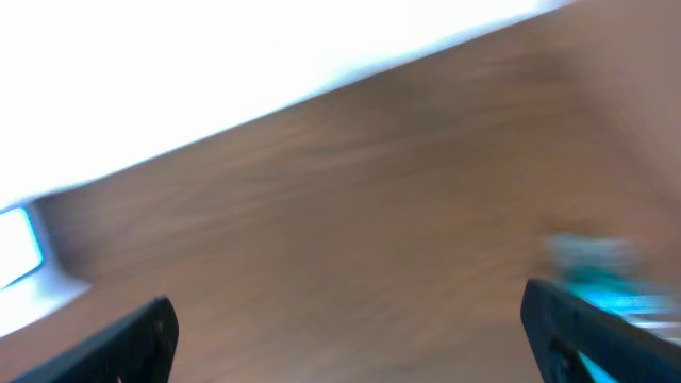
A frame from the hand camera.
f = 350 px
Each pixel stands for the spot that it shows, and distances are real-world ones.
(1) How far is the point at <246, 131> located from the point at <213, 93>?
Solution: 0.067 meters
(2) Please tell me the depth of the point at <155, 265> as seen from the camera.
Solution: 0.442 meters
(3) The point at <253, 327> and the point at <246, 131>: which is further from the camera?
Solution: the point at <246, 131>
